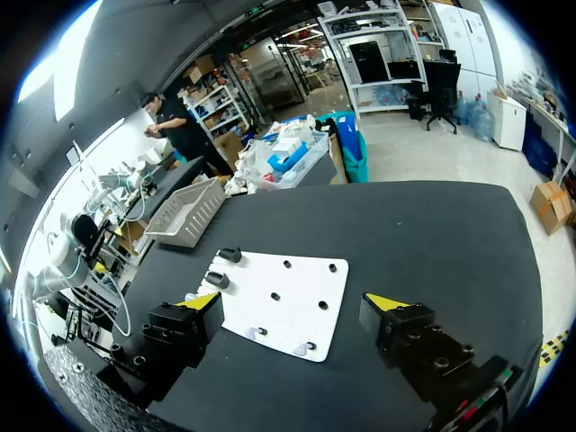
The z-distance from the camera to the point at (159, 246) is 630 mm.
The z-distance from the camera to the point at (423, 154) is 1472 mm.
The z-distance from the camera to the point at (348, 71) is 2051 mm.
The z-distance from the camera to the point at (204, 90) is 2676 mm.
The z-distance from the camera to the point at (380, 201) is 344 mm.
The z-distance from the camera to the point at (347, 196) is 388 mm.
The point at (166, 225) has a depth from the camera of 697 mm.
